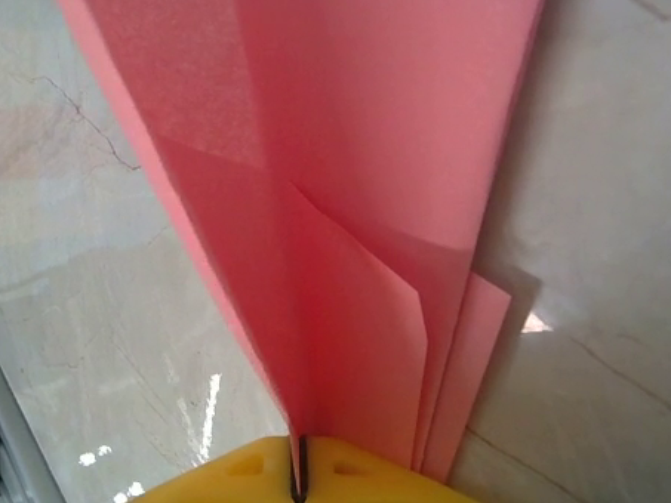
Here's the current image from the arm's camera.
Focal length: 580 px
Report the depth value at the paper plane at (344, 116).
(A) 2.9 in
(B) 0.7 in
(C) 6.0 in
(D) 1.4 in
(A)
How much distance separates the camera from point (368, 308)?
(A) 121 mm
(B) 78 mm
(B)
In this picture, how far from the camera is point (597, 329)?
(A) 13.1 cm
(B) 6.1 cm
(B)
